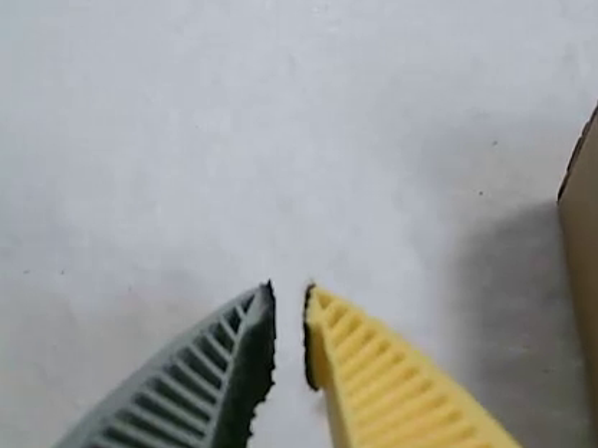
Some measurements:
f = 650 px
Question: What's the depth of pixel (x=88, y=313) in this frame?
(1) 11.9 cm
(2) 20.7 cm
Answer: 2

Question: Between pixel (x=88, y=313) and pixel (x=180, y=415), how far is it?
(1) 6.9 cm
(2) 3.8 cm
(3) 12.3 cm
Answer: 3

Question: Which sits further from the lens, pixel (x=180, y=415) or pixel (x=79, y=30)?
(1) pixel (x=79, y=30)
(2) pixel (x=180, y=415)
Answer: 1

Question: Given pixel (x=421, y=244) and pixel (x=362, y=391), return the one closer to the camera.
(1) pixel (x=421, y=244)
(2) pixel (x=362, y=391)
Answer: 2

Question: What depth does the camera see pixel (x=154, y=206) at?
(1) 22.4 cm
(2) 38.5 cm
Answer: 1

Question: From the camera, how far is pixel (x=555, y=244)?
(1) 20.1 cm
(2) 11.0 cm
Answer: 1

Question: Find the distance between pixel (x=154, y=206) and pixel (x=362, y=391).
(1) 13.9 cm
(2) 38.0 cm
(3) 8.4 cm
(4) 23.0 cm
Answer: 1

